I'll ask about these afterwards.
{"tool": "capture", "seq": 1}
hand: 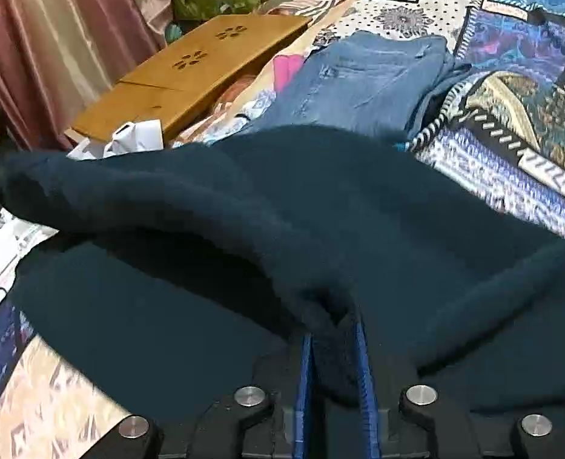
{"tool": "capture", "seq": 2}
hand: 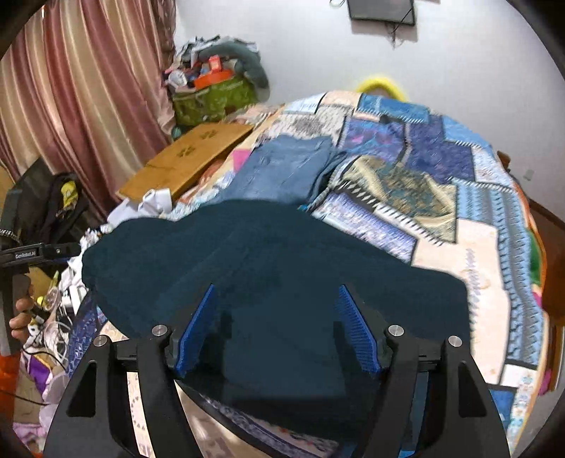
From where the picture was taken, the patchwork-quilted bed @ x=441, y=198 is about thirty-five centimetres away.
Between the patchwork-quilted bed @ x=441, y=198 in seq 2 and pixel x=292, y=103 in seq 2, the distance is sixty-one centimetres.
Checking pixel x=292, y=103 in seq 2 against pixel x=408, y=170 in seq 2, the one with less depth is pixel x=408, y=170 in seq 2.
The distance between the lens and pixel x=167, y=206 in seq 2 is fifty-four centimetres.
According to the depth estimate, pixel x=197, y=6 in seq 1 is one hundred fifty-one centimetres from the camera.
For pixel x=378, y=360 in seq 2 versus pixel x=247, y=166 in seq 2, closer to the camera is pixel x=378, y=360 in seq 2.
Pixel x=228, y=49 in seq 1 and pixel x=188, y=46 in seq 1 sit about fifteen centimetres from each other.
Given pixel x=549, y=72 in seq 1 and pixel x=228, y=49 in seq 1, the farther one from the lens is pixel x=228, y=49 in seq 1.
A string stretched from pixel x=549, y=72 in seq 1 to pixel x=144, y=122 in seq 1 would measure sixty-one centimetres.
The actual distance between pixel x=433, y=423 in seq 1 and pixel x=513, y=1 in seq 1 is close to seventy-three centimetres.
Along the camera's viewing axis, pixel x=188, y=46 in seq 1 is eighty centimetres out.
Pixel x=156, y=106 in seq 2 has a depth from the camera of one hundred thirty-three centimetres.
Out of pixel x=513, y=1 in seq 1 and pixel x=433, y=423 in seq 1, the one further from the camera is pixel x=513, y=1 in seq 1.
